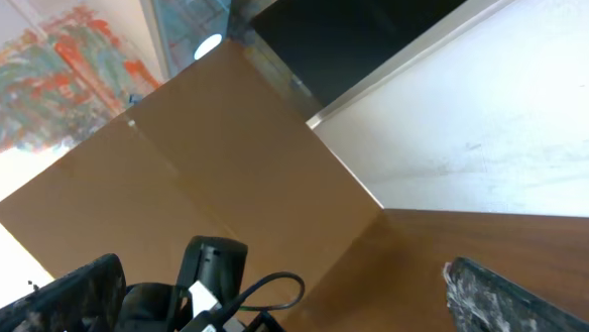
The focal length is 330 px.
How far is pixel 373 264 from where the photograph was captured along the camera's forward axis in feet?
2.880

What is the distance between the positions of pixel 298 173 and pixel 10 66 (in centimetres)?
220.0

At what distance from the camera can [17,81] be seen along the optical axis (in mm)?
2037

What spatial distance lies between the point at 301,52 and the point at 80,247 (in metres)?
0.862

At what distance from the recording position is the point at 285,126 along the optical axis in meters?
1.051

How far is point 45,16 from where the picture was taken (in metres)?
2.136

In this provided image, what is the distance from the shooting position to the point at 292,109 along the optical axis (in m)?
1.068

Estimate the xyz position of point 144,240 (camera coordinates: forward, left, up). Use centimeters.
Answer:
(88.4, 40.9, -20.3)

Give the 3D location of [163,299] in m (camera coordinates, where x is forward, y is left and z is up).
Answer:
(0.360, 0.145, -0.147)

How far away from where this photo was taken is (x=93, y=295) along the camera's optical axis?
0.264 feet

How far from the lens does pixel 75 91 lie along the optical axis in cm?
214.7

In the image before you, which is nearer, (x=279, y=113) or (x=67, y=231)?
(x=67, y=231)

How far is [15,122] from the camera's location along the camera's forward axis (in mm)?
2007

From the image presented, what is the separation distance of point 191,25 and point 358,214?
1.477 m

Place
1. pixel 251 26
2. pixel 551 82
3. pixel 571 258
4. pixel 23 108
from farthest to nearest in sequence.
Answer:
pixel 23 108 > pixel 251 26 > pixel 571 258 > pixel 551 82

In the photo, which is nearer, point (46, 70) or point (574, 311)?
point (574, 311)

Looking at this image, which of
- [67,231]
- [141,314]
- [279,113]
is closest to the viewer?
[141,314]

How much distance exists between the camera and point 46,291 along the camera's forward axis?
7.0 centimetres

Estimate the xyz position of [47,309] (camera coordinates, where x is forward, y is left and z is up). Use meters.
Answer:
(0.066, 0.050, -0.029)

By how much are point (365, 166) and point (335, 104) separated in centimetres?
20.9

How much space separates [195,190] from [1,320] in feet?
2.991

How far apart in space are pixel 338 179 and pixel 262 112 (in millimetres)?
328

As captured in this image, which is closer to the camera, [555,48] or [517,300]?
[517,300]
